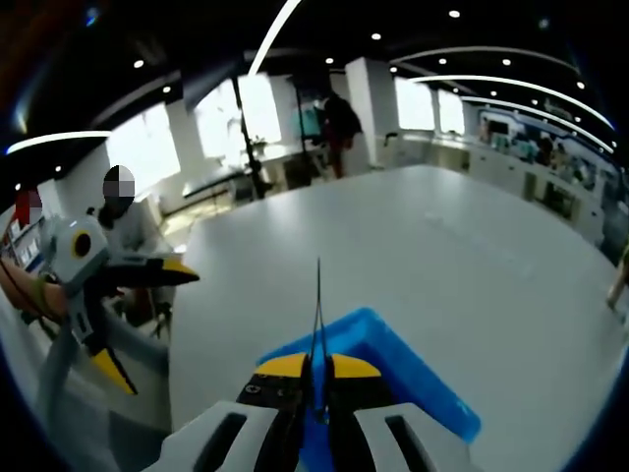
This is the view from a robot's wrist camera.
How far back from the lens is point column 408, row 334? 22.4 centimeters
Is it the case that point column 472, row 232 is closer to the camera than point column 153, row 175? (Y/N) Y
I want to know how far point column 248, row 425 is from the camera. 4.3 centimeters
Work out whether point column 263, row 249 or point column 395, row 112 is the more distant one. Point column 395, row 112
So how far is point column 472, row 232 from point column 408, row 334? 32.6 centimeters
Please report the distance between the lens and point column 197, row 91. 61.5 centimeters
